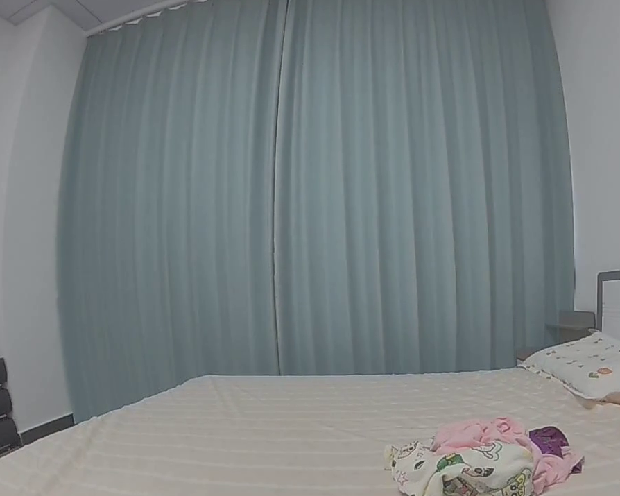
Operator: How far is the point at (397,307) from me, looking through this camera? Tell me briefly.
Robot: About 1.87 m from the camera.
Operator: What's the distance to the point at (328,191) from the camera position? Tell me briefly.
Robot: 2.03 m or so.
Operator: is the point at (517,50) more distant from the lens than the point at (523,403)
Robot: yes
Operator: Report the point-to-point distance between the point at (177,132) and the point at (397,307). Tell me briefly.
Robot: Straight line: 1.72 m.
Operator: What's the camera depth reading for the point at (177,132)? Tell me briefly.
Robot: The point at (177,132) sits about 2.31 m away.
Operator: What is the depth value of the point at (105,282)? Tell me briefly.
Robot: I'd say 2.30 m.
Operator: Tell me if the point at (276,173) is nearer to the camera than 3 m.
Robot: yes
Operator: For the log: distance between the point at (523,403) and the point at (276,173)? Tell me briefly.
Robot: Straight line: 1.72 m.
